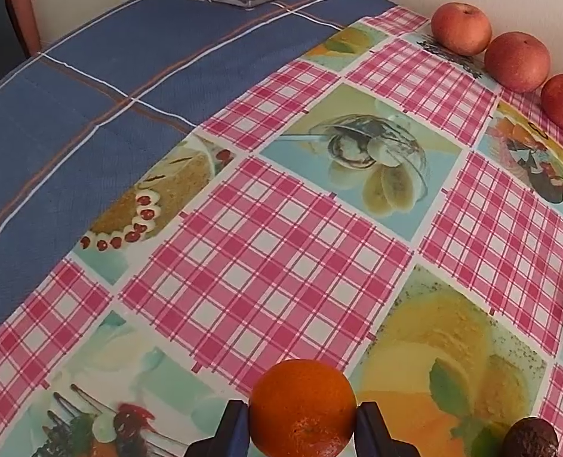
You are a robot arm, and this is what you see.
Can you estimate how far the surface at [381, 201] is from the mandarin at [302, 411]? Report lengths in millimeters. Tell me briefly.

My estimate is 160 mm.

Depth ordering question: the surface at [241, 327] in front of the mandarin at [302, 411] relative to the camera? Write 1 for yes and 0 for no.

0

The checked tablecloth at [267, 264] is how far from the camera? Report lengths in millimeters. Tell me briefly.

201 mm from the camera.

